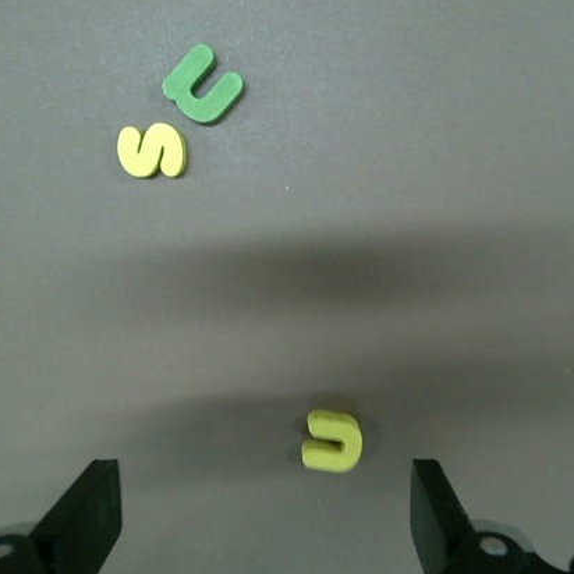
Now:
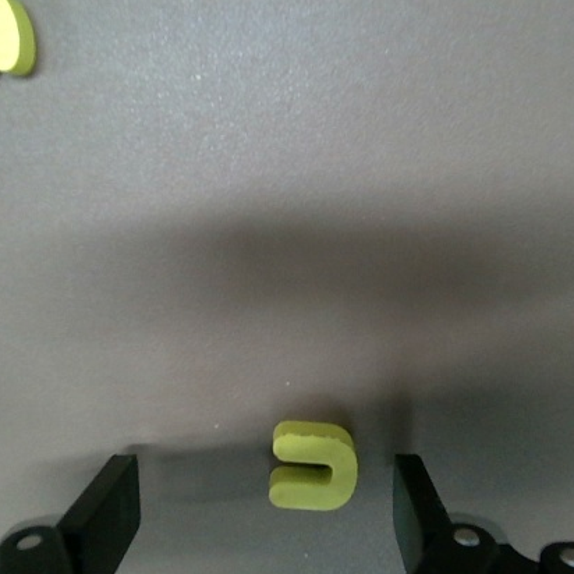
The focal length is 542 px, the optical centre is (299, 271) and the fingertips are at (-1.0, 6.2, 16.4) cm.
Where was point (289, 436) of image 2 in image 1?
[318, 420]
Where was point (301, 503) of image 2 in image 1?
[322, 465]
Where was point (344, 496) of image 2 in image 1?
[352, 462]
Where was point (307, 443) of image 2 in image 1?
[329, 426]
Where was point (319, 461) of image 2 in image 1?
[337, 439]
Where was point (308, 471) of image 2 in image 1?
[329, 444]
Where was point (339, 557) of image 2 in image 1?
[343, 505]
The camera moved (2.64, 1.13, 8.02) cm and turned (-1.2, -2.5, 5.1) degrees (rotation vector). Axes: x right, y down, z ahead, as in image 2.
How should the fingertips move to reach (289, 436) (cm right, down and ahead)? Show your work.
Same point in image 1: (318, 420)
Lens distortion: small
Corrected for the turn = (318, 420) rotated by (1.2, 2.5, -5.1) degrees = (354, 405)
Disparity in x = 354 - 289 = 65 px
Pixels from centre = 354 - 299 = 55 px
Depth = (focal length · move right - pixels from centre · move ahead) / disparity = (542 · 2.64 - 55 · 8.02) / 65 = (1430.88 - 441.1) / 65 = 989.78 / 65 = 15.2 cm
Right of the camera = (x - centre x) · depth / focal length = (289 - 299) · 15.2 / 542 = -0.3 cm
Down from the camera = (y - centre y) · depth / focal length = (436 - 271) · 15.2 / 542 = 4.6 cm
Offset = (right, down, depth) - fingertips = (-0.3, 4.6, 15.2) - (-1.0, 6.2, 16.4) = (0.7, -1.6, -1.2) cm
Between the fingers? maybe
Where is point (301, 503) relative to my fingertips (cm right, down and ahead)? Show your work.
Same point in image 1: (322, 465)
Lens distortion: small
Corrected for the turn = (322, 465) rotated by (1.2, 2.5, -5.1) degrees = (362, 449)
Disparity in x = 362 - 301 = 61 px
Pixels from centre = 362 - 299 = 63 px
Depth = (focal length · move right - pixels from centre · move ahead) / disparity = (542 · 2.64 - 63 · 8.02) / 61 = (1430.88 - 505.26) / 61 = 925.62 / 61 = 15.2 cm
Right of the camera = (x - centre x) · depth / focal length = (301 - 299) · 15.2 / 542 = 0.1 cm
Down from the camera = (y - centre y) · depth / focal length = (503 - 271) · 15.2 / 542 = 6.5 cm
Offset = (right, down, depth) - fingertips = (0.1, 6.5, 15.2) - (-1.0, 6.2, 16.4) = (1.1, 0.3, -1.2) cm
Between the fingers? yes
